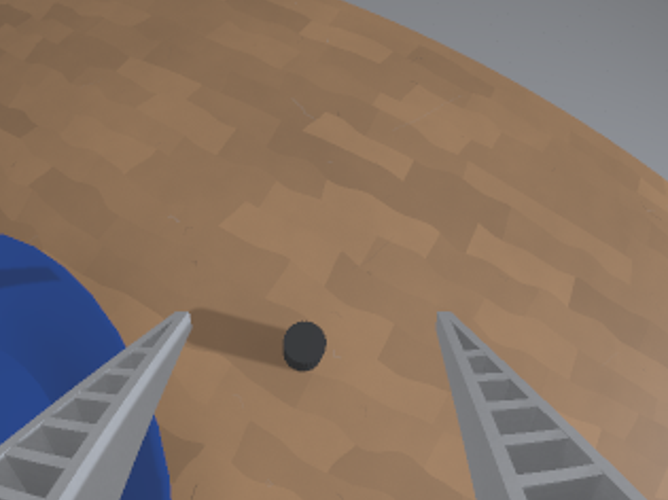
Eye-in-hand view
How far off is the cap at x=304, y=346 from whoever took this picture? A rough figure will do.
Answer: ~0.17 m
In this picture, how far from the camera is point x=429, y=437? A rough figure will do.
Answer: ~0.18 m
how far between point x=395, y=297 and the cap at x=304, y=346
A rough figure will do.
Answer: ~0.05 m
